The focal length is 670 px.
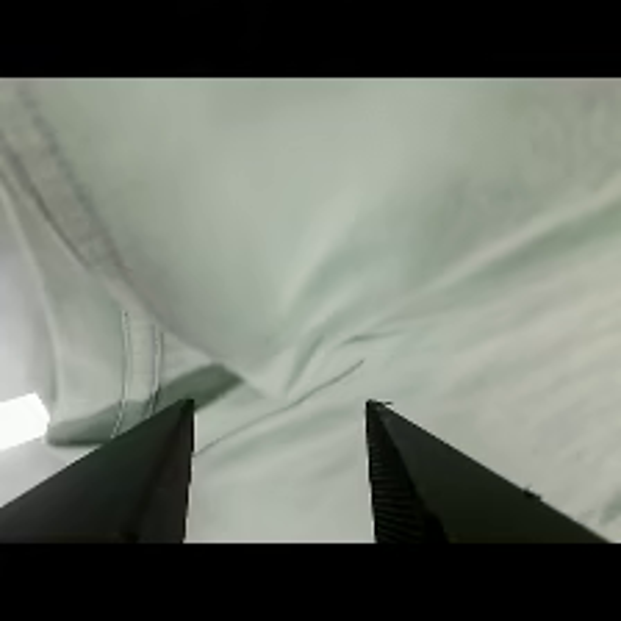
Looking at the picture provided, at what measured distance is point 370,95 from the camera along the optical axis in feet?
0.60

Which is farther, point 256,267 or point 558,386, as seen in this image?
point 558,386

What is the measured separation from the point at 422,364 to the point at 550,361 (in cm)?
6.0

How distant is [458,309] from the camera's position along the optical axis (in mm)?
240

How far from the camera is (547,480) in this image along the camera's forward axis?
1.068 feet

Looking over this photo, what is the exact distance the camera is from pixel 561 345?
0.27 metres

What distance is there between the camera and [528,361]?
269mm

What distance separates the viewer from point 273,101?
0.17 metres

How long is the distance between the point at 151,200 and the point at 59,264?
32 mm

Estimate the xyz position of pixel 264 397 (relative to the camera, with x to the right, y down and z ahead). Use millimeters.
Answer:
(-9, 28, 239)

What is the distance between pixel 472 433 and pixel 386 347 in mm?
74

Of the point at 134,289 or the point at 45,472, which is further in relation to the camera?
the point at 45,472

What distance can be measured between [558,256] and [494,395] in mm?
66

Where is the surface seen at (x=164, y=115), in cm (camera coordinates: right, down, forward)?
(-3.2, -5.2, 16.9)

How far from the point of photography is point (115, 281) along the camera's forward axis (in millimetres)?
194

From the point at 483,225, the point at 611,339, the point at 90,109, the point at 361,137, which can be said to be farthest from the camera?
the point at 611,339

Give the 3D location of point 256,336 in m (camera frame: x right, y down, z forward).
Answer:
(-0.011, 0.005, 0.221)

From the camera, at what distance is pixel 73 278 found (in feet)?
0.62

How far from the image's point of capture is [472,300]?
24.0 centimetres

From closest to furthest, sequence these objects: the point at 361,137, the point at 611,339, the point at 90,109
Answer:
1. the point at 90,109
2. the point at 361,137
3. the point at 611,339

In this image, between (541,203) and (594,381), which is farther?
(594,381)

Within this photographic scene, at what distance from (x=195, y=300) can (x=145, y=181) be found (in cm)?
4.2

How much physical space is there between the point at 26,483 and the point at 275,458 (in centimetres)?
9.1
